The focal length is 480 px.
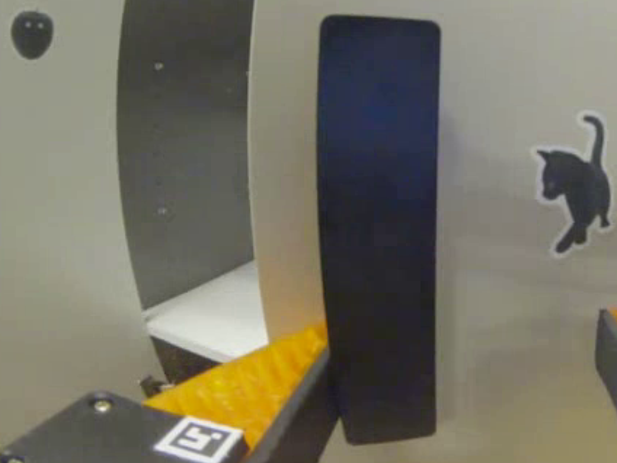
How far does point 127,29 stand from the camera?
0.381 m

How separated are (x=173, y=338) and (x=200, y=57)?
0.334 metres

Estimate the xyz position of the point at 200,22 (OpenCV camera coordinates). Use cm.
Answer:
(-13.7, -24.8, 46.6)

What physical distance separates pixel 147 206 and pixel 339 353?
37.7cm

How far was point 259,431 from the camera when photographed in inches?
4.05

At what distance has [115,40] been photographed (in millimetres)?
366

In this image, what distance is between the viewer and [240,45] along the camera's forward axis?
0.540 meters

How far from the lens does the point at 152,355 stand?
0.471 m

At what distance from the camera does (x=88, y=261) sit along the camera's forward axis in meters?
0.388

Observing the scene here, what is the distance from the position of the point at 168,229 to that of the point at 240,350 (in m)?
0.170

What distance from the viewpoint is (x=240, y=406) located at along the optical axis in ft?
0.373

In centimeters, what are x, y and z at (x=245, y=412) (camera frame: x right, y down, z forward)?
(-2.0, 5.2, 11.1)

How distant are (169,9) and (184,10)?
0.023 metres

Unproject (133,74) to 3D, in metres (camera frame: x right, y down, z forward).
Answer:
(-0.179, -0.152, 0.406)

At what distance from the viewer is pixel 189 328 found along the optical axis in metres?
0.453

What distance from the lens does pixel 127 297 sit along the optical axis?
43.6 cm

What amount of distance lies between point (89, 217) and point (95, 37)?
0.558 ft
